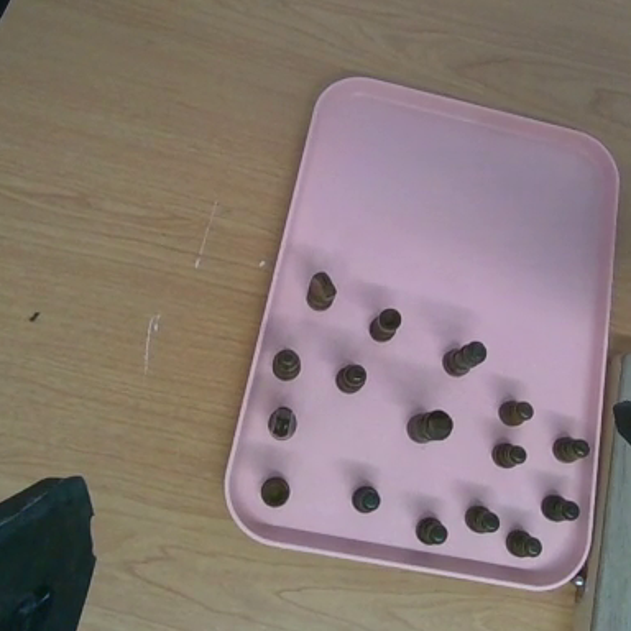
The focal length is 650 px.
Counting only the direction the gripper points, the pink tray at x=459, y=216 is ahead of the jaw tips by 13.7 in.
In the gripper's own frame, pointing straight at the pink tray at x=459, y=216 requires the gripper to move down.
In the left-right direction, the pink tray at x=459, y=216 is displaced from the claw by 1.9 in to the right.
